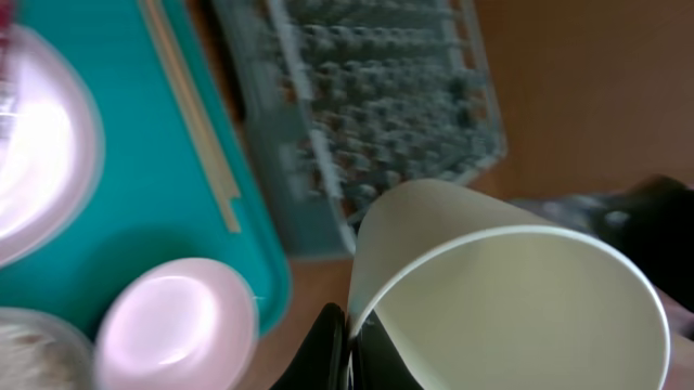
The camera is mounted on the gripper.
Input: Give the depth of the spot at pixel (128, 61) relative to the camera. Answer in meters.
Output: The spot at pixel (128, 61) sits about 0.306 meters away.
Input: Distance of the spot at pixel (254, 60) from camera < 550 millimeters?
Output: Yep
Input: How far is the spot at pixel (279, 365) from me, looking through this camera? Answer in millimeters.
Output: 387 millimeters or so.
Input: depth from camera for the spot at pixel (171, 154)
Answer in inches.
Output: It's 12.8 inches away.
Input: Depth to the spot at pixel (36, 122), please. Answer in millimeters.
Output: Somewhere near 252 millimeters.
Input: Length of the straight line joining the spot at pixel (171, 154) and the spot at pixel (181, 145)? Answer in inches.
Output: Just about 0.5 inches.
